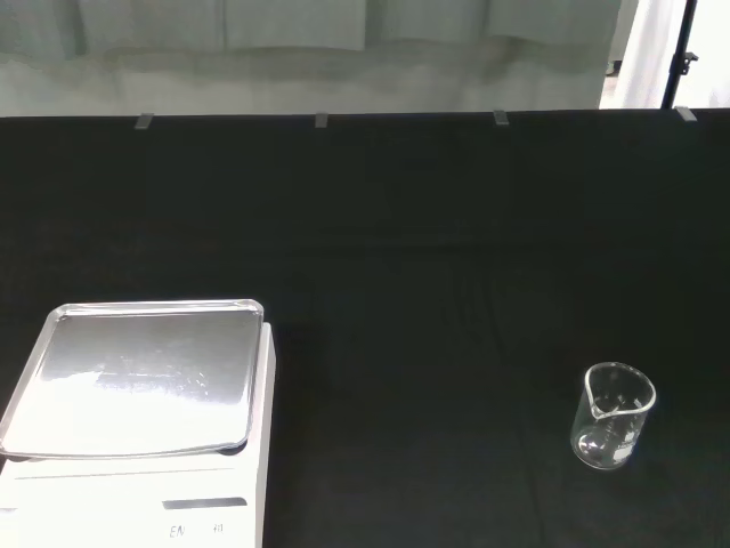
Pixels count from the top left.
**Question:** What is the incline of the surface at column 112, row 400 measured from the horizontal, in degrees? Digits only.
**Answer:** 2

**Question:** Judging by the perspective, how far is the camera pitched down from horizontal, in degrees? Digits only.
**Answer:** 40

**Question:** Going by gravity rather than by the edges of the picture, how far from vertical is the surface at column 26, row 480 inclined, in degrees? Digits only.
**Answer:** 65

